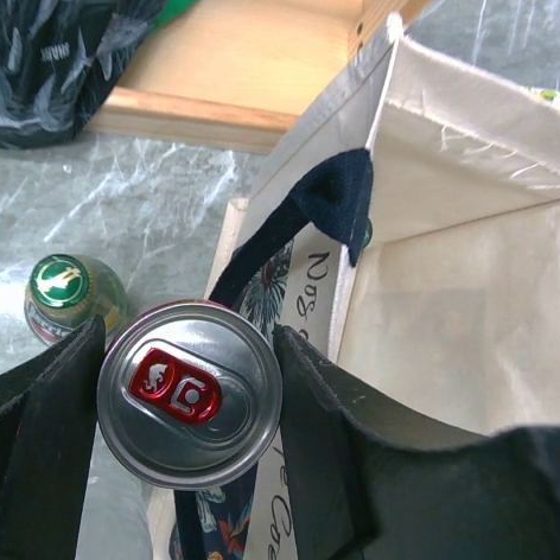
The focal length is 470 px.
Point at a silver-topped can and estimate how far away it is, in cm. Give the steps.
Location: (191, 376)
Endpoints: (189, 301), (189, 489)
Span in pixels = 489 - 301 = 188 px
True span ≈ 5.1 cm
Depth = focal length * true span / span in pixels = 470 * 5.1 / 188 = 12.8 cm
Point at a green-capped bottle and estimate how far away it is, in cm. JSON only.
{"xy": [72, 287], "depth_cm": 20.6}
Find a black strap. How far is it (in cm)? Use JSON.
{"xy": [328, 198], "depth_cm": 17.3}
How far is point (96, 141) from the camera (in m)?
0.41
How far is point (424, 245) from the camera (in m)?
0.35
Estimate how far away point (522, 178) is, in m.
0.23
